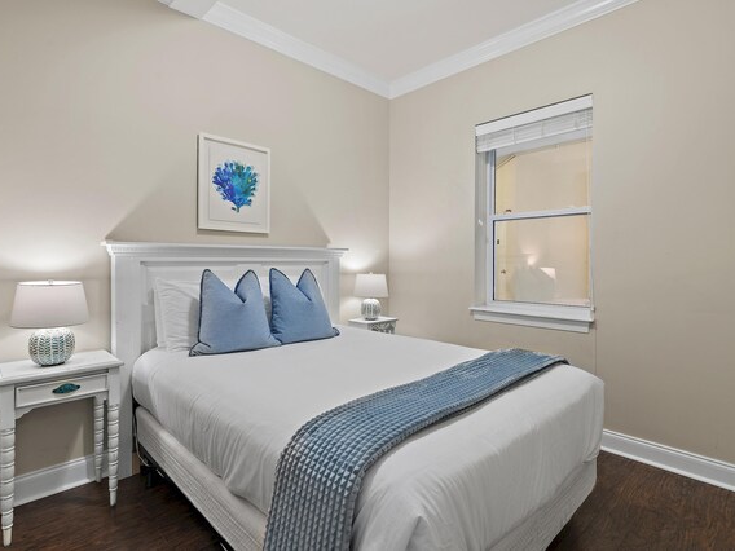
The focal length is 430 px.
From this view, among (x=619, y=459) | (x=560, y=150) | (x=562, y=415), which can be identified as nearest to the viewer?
(x=562, y=415)

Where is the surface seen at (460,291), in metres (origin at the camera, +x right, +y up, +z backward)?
(0.78, -0.14, -3.62)

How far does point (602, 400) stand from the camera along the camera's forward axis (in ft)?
6.46

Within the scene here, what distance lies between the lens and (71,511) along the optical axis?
200cm

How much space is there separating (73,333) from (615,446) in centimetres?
327

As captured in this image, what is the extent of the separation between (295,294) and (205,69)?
1.62 metres

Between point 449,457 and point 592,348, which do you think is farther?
point 592,348

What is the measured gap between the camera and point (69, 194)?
223 centimetres

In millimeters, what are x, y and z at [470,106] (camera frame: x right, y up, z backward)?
(842, 1387, -3518)

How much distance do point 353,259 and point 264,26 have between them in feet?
6.36

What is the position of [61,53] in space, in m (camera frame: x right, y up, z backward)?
(-1.62, 1.17, -2.20)

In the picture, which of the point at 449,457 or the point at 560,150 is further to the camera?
the point at 560,150

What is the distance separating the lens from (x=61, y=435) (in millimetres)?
2203

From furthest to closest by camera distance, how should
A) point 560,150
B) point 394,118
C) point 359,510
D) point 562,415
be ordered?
point 394,118 → point 560,150 → point 562,415 → point 359,510

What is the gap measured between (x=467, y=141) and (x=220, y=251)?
218 centimetres

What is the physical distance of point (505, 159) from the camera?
3551mm

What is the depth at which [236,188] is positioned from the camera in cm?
295

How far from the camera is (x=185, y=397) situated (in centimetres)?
176

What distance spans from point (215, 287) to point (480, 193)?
2.31 metres

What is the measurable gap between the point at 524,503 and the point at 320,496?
67 cm

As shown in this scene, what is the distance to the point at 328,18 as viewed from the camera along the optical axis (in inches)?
118

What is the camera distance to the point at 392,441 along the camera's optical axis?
1.16 m

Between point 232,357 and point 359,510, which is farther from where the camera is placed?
point 232,357
